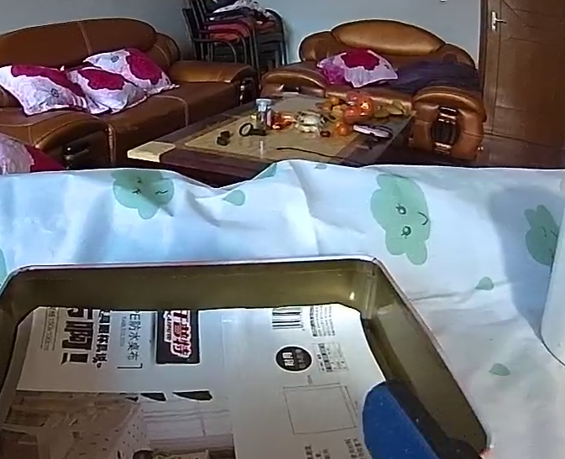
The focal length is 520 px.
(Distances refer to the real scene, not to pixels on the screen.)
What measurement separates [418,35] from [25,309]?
397.4 centimetres

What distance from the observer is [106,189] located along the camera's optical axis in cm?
31.4

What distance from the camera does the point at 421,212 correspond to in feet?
1.14

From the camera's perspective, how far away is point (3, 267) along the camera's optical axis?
290 mm

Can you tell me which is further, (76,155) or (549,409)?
(76,155)

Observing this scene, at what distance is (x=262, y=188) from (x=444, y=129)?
3113 mm

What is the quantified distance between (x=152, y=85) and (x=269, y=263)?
291.8cm

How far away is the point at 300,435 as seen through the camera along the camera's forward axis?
0.22m

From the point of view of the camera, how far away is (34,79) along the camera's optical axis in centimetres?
217.1

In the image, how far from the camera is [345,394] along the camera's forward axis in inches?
9.68

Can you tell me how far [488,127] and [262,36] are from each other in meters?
2.04

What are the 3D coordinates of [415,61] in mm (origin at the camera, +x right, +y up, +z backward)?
(1032, 1206, -3593)

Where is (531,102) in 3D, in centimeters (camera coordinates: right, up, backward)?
(218.8, 104.1, -396.0)

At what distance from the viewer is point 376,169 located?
365 millimetres

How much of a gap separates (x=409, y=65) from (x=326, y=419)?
3663mm

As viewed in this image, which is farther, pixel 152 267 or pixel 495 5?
pixel 495 5

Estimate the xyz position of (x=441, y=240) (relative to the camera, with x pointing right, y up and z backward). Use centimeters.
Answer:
(11.1, -0.7, -34.5)

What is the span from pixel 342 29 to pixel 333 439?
4027mm

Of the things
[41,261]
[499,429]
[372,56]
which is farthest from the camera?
[372,56]

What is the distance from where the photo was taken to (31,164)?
4.370ft

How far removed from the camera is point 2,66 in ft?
7.48

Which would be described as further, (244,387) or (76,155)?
(76,155)

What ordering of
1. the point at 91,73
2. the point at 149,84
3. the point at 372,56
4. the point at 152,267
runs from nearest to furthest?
the point at 152,267 < the point at 91,73 < the point at 149,84 < the point at 372,56
